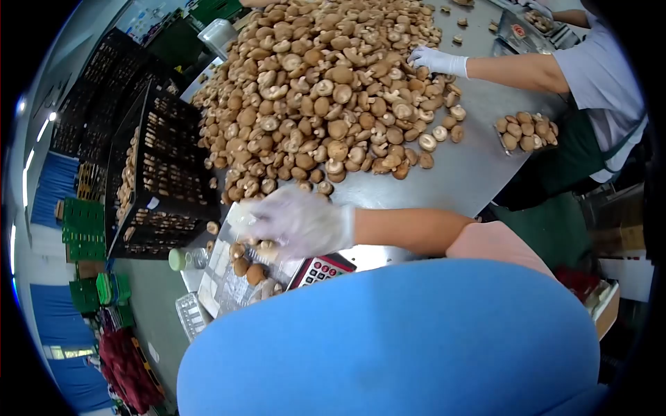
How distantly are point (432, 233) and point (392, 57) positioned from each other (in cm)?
41.0

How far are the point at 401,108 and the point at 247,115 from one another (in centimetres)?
35.3

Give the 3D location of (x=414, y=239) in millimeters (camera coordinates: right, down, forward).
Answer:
(115, 41, 292)

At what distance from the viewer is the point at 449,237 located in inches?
11.48

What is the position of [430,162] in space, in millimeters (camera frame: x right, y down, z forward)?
(211, -105, 425)

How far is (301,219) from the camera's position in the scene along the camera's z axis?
28.1cm

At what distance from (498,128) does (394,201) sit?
1.106 ft

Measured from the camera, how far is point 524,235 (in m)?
0.54

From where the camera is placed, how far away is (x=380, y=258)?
495mm

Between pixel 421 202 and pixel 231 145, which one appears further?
pixel 231 145

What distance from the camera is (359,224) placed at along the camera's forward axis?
0.30 metres

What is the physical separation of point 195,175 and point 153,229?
22.2 cm

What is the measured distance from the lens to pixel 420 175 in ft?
1.47

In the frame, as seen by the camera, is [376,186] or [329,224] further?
[376,186]

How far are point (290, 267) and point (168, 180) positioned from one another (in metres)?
0.41

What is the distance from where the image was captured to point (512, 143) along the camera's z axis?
35.9 cm

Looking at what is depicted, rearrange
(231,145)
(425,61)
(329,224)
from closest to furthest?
(329,224), (425,61), (231,145)

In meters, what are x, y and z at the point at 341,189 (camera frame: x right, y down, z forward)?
(0.017, -0.049, 0.498)

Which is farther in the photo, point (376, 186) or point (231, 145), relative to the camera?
point (231, 145)

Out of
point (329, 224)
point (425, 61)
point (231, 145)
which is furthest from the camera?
point (231, 145)

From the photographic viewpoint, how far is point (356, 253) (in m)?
0.51

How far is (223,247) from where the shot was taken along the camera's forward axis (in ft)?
1.44

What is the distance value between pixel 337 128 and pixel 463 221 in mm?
302
